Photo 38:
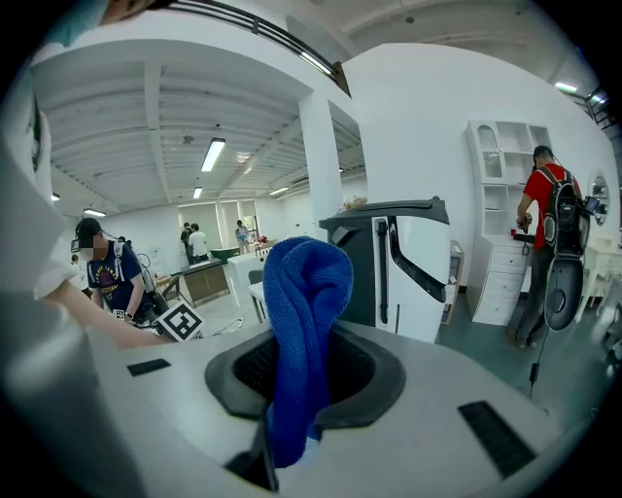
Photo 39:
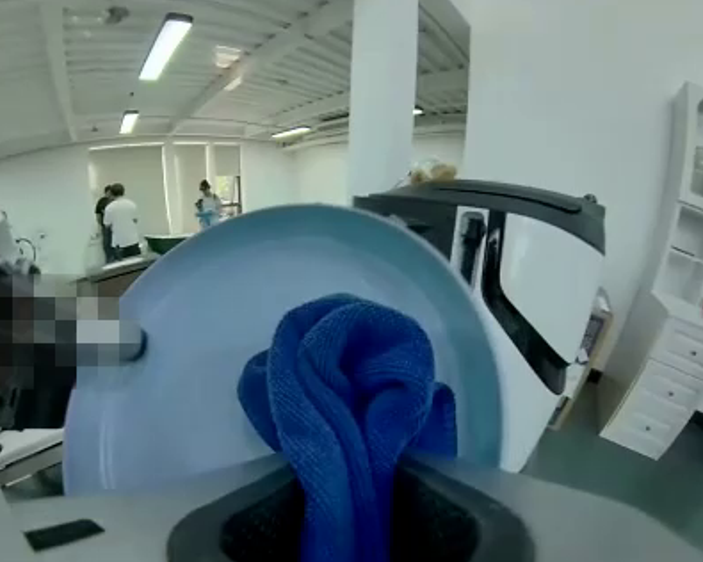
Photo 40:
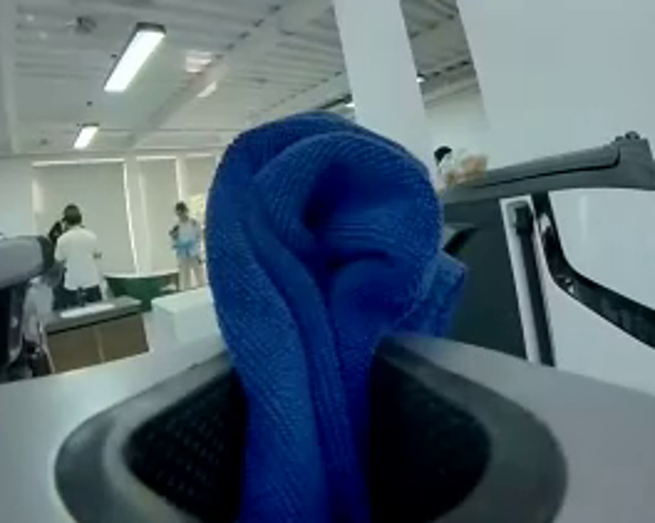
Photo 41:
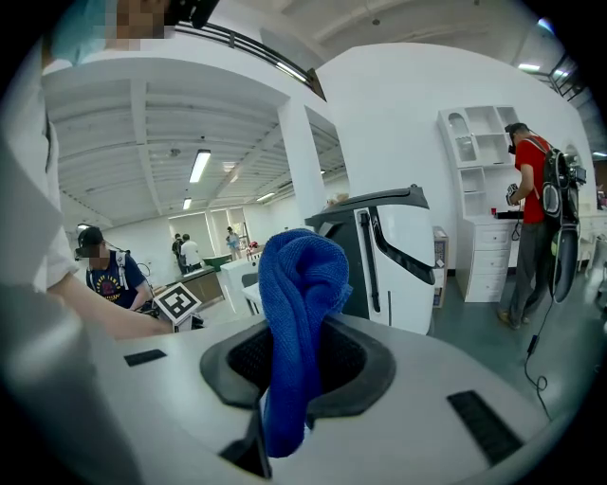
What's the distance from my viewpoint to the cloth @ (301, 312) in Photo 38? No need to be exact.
roughly 8 cm
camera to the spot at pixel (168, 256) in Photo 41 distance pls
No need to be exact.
roughly 372 cm
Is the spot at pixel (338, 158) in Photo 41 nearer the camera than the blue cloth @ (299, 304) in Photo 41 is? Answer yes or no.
no
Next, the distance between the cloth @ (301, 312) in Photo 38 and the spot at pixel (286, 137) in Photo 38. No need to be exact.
roughly 271 cm
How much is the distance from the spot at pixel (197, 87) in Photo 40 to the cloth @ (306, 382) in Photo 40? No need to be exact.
roughly 412 cm
